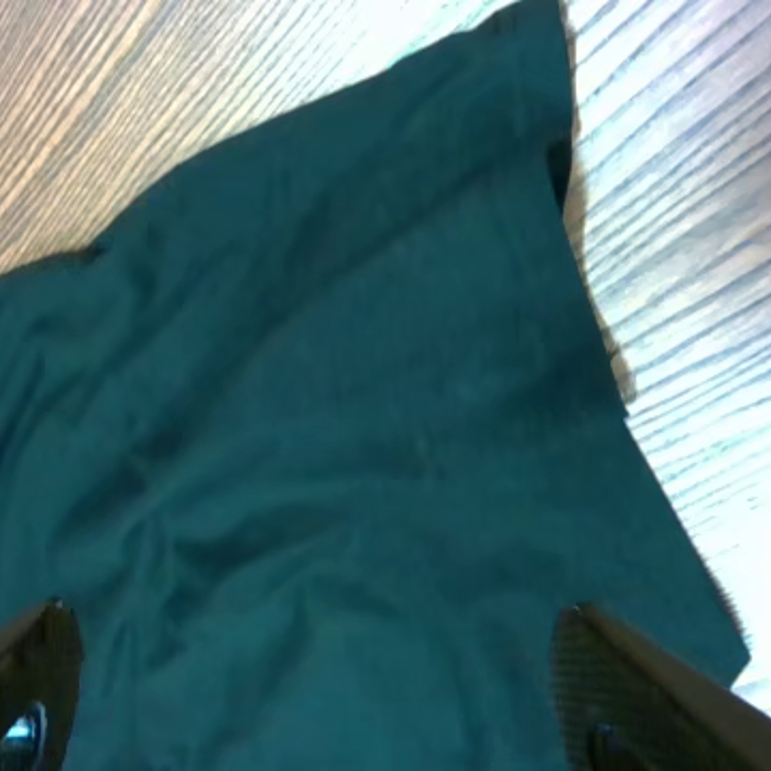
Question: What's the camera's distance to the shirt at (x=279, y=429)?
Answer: roughly 33.5 centimeters

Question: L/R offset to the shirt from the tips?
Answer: left 1.8 centimeters

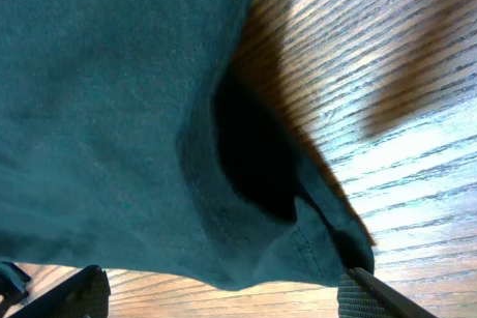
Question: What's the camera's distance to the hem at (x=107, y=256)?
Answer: roughly 24.3 centimeters

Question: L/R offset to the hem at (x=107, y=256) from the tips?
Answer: left 8.5 centimeters

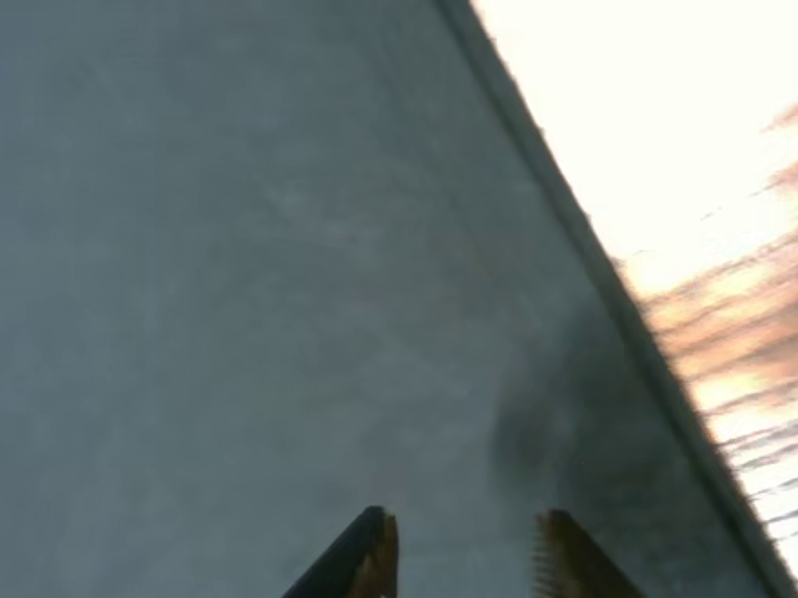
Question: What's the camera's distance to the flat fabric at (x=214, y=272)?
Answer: roughly 14.8 centimeters

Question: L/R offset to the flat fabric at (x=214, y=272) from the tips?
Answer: left 6.3 centimeters

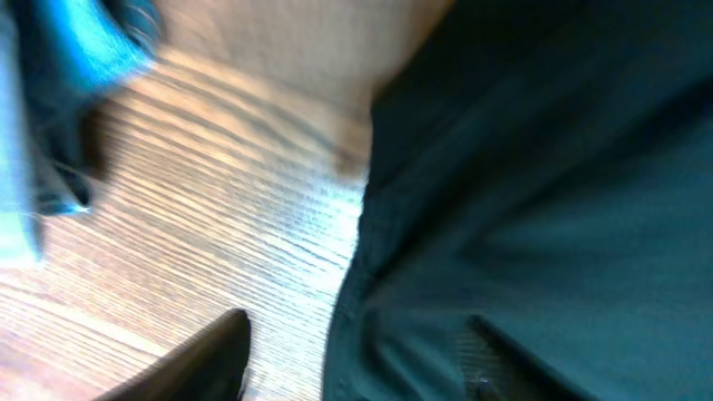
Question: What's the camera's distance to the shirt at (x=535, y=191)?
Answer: roughly 10.3 centimeters

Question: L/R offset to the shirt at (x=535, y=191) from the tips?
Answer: right 5.1 centimeters

